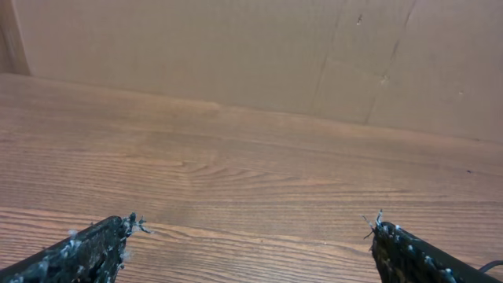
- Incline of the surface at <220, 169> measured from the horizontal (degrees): 0
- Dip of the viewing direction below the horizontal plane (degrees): 31
